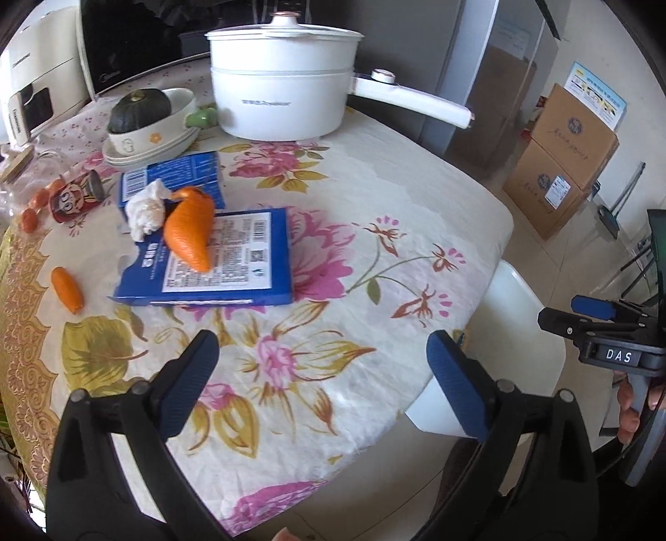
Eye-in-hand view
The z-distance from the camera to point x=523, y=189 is 33 inches.
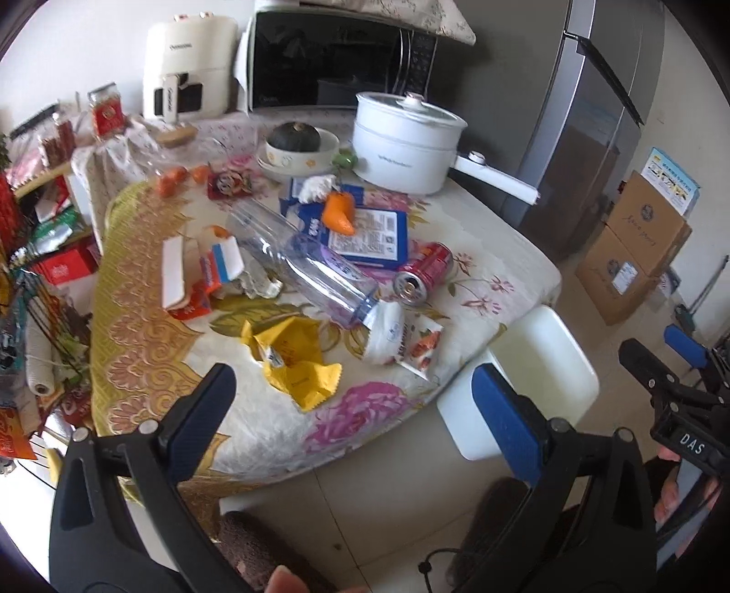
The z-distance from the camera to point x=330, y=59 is 19 inches.
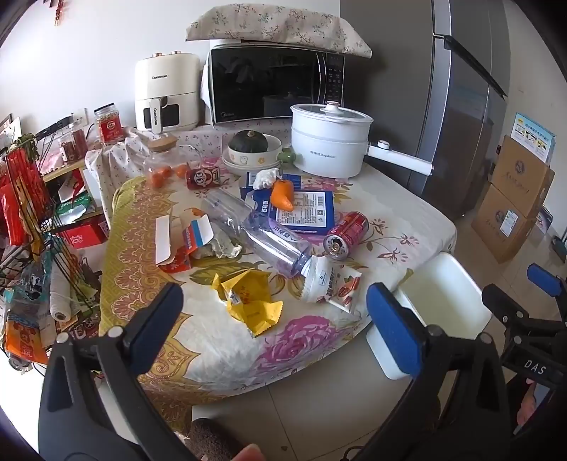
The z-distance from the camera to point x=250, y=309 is 10 inches.
